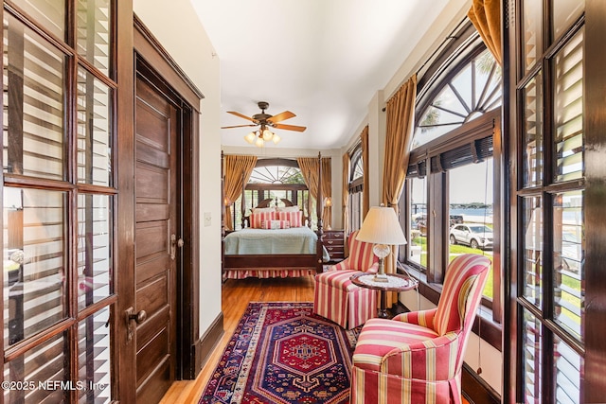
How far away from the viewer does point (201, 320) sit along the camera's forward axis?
2.17 m

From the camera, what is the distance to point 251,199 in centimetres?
701

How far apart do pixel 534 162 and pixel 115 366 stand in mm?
1334

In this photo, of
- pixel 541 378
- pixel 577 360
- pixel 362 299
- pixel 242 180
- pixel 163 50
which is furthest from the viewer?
pixel 242 180

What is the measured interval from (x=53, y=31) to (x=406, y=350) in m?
1.76

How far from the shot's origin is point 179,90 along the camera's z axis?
1.76m

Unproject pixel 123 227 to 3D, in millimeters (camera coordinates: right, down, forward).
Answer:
(-543, 77, 821)

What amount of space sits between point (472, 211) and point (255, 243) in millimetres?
3169

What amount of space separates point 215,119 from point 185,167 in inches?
27.8

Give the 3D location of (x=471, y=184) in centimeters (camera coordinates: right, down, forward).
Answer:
(131, -13, 212)

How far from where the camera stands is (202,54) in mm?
2150

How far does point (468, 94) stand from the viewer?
6.93 ft

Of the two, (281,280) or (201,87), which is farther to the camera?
(281,280)

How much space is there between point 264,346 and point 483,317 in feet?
5.71

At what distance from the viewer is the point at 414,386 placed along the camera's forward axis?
1381mm

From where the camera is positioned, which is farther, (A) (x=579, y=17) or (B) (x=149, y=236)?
(B) (x=149, y=236)

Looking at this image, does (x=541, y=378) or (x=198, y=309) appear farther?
(x=198, y=309)

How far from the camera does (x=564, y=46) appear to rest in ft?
2.03

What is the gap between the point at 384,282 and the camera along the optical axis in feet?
7.52

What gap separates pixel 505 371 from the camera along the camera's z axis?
0.88 meters

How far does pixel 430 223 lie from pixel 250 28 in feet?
7.65

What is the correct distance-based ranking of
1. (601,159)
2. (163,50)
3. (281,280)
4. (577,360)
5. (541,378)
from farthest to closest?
(281,280)
(163,50)
(541,378)
(577,360)
(601,159)

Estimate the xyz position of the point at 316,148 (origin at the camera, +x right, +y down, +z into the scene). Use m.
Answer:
(0.34, -1.35, 6.79)
